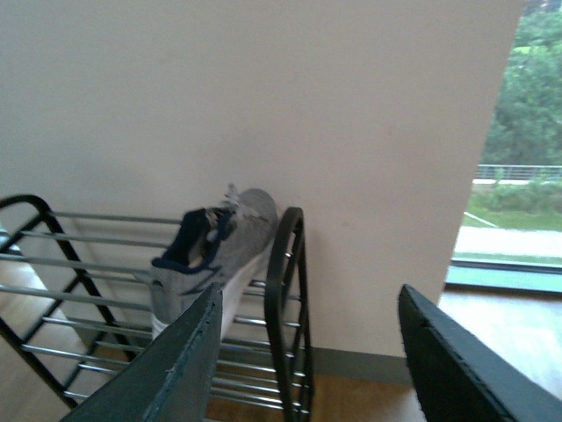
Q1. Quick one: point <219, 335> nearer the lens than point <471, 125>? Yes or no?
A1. yes

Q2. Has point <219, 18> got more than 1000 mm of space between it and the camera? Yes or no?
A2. no

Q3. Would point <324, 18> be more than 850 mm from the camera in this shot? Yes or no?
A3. no

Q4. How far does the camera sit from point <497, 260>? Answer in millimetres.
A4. 1123

